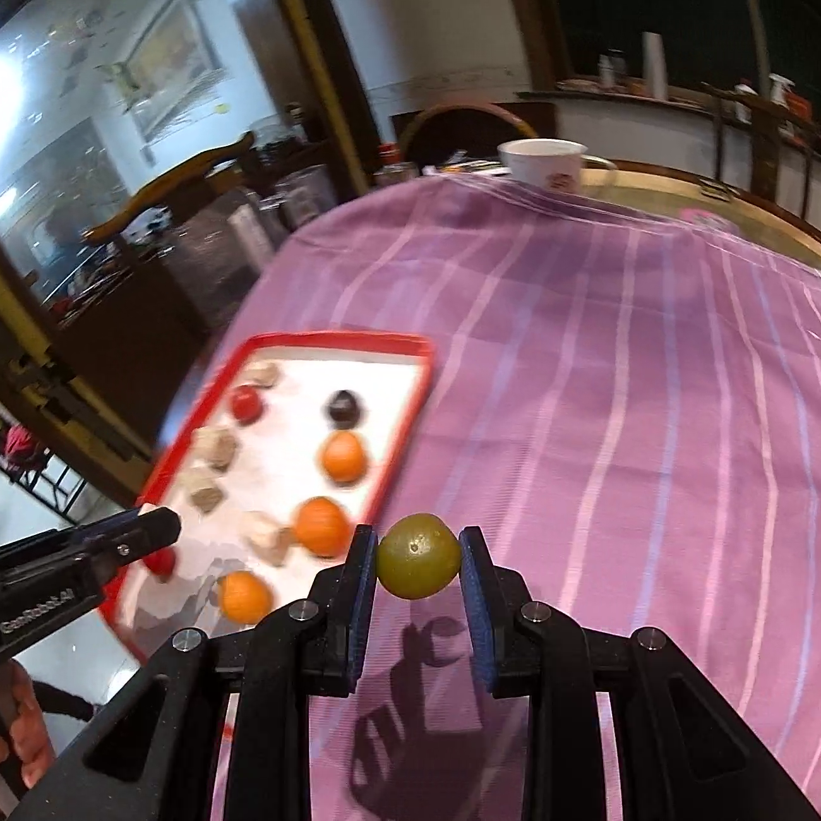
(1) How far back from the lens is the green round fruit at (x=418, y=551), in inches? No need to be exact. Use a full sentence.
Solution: The range from the camera to the green round fruit at (x=418, y=551) is 4 in.
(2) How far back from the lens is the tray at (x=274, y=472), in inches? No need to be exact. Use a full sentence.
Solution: The range from the camera to the tray at (x=274, y=472) is 11 in.
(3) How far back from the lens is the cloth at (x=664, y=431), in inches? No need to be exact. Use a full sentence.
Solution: The range from the camera to the cloth at (x=664, y=431) is 8 in.
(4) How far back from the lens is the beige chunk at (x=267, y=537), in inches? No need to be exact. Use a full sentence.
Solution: The range from the camera to the beige chunk at (x=267, y=537) is 9 in.
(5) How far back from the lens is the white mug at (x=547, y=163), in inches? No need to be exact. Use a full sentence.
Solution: The range from the camera to the white mug at (x=547, y=163) is 13 in.
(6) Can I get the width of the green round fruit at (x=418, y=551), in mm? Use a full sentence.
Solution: From the image, the width of the green round fruit at (x=418, y=551) is estimated at 26 mm.
